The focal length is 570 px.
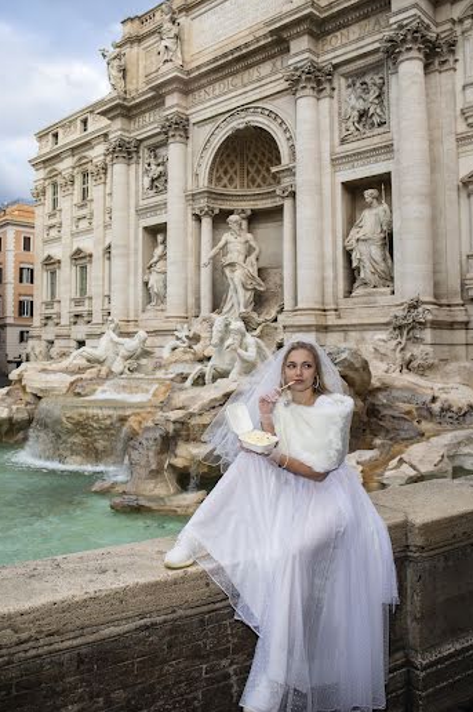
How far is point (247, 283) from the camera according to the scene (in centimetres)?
1792

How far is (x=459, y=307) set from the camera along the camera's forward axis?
14057 mm

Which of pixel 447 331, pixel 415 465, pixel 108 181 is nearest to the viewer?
pixel 415 465

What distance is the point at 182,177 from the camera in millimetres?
19398

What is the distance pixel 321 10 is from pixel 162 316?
10.7 m

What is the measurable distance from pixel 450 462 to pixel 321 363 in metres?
6.60

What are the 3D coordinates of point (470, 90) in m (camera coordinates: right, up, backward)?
(5.77, 6.54, -13.91)

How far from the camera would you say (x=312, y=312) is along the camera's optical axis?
50.7ft

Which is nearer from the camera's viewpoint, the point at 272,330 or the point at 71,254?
the point at 272,330

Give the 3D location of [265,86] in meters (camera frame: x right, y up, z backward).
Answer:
(0.89, 8.25, -17.16)

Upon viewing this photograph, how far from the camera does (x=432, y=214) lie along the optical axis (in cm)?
1432

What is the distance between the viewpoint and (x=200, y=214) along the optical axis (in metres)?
19.0

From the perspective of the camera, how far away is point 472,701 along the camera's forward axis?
3354 mm

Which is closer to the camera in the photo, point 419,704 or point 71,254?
point 419,704

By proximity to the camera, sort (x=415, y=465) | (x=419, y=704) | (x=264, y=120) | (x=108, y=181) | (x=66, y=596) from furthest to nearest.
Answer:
(x=108, y=181), (x=264, y=120), (x=415, y=465), (x=419, y=704), (x=66, y=596)

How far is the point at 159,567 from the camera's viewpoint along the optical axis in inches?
98.8

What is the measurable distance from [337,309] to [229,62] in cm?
885

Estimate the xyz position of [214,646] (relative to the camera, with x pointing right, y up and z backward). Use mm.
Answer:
(-97, -1267, -2542)

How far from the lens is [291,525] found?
102 inches

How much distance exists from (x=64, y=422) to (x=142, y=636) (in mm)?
9474

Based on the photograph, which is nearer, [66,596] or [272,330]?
[66,596]

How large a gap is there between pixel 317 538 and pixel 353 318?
13048 millimetres

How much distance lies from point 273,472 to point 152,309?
731 inches
